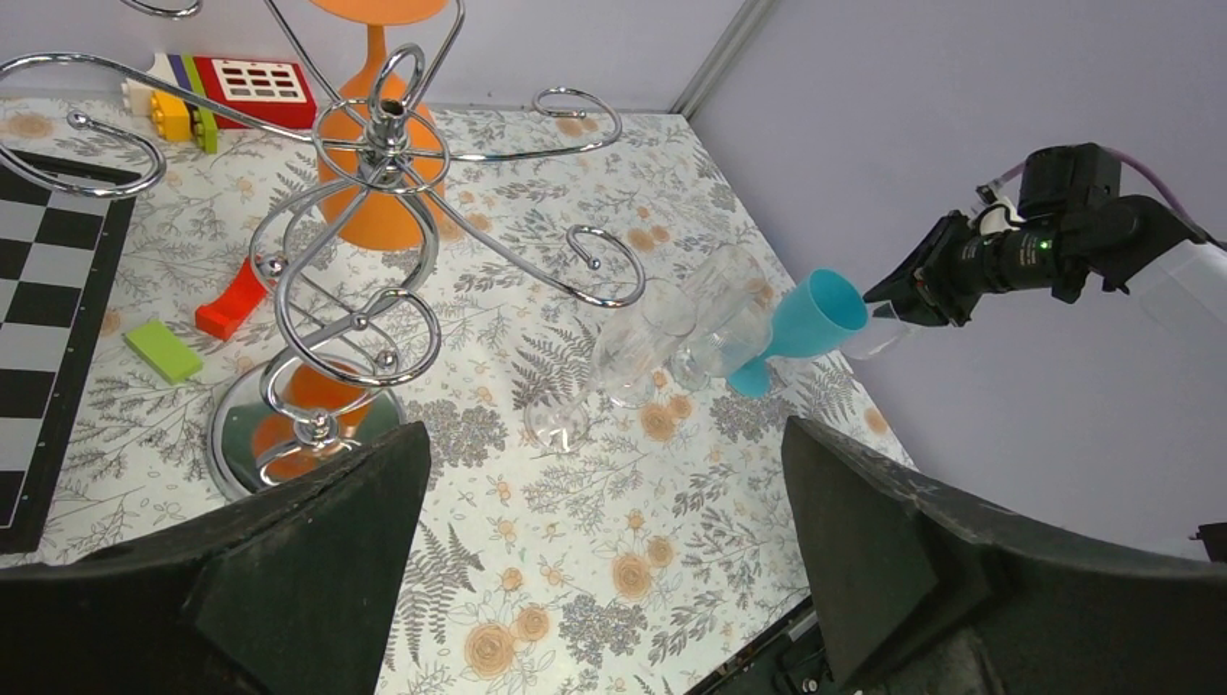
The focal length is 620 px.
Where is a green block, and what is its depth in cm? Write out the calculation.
Pixel: (151, 339)
Endpoints: (137, 327), (190, 375)
Apparent size = √((190 - 137)² + (375 - 327)²) = 72 px
Physical size ≈ 5.4 cm
Depth = focal length · physical size / apparent size = 620 · 5.4 / 72 = 46.5 cm
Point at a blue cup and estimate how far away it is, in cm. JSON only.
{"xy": [819, 317], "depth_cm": 64.1}
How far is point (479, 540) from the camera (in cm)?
52.6
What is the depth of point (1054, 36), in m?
0.66
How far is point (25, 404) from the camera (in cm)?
40.5
